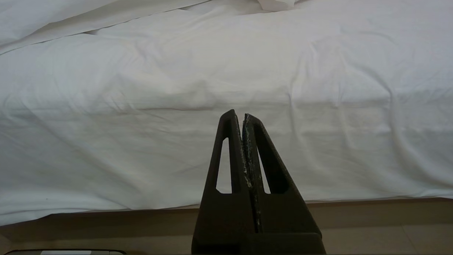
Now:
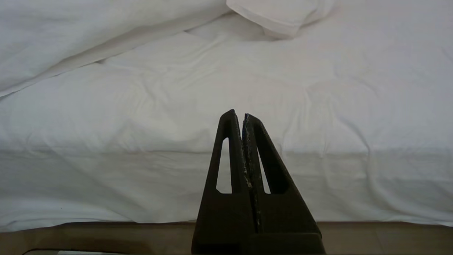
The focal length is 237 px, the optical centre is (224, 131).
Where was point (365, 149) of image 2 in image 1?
[386, 93]
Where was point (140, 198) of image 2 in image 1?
[133, 176]
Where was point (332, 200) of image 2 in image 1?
[354, 167]
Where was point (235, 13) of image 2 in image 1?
out of view
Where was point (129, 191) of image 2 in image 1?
[120, 166]
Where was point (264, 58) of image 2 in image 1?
[263, 23]
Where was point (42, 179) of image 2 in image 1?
[23, 157]
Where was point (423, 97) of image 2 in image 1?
[443, 41]
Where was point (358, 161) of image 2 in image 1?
[379, 111]
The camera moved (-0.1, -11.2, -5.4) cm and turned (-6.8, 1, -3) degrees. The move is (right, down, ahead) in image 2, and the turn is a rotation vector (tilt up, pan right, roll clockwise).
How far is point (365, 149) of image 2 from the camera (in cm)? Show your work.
In image 1: (386, 93)
Lens distortion: small
Corrected for the turn = (386, 93) rotated by (6.8, -1, 3) degrees = (386, 73)
Shift in y = 73 - 149 = -76 px
Pixels from centre = 73 - 131 = -58 px
Depth = (focal length · move down - pixels from centre · move ahead) / shift = (237 · (-11.2) - (-58) · (-5.4)) / (-76) = (-2654.4 - 313.2) / (-76) = -2967.6 / (-76) = 39.0 cm
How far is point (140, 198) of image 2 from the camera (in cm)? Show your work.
In image 1: (133, 176)
Lens distortion: small
Corrected for the turn = (133, 176) rotated by (6.8, -1, 3) degrees = (128, 143)
Shift in y = 143 - 198 = -55 px
Pixels from centre = 143 - 131 = 12 px
Depth = (focal length · move down - pixels from centre · move ahead) / shift = (237 · (-11.2) - 12 · (-5.4)) / (-55) = (-2654.4 - (-64.8)) / (-55) = -2589.6 / (-55) = 47.1 cm
